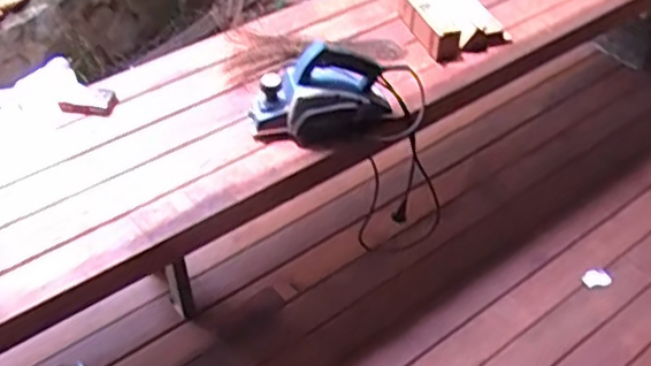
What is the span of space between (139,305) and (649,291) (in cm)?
117.5

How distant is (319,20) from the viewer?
5.591 feet

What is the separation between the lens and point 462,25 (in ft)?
5.21

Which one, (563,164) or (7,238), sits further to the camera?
(563,164)

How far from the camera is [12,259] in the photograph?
3.483 feet

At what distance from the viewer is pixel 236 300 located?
1524 mm

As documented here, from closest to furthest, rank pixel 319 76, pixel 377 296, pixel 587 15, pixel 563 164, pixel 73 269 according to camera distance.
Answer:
pixel 73 269, pixel 319 76, pixel 377 296, pixel 587 15, pixel 563 164

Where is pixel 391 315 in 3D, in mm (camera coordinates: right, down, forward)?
(145, 291, 1520)

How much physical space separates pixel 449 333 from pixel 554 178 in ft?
2.17

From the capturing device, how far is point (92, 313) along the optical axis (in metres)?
1.44

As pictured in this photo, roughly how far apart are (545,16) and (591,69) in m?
0.71

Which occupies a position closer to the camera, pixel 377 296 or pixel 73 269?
pixel 73 269

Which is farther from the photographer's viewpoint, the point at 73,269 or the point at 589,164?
the point at 589,164

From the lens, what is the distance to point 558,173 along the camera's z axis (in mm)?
1959

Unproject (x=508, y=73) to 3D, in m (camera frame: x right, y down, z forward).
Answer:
(0.435, -0.261, 1.649)

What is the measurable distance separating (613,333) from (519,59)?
65.7cm

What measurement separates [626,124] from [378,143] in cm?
112.5

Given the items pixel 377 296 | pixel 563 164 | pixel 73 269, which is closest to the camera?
pixel 73 269

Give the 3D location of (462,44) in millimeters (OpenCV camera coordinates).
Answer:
(314, -316, 1585)

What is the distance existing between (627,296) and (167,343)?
1055 mm

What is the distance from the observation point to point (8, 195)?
1.15 m

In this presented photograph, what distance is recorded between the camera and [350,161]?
1360 mm

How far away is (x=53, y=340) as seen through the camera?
138.1 cm
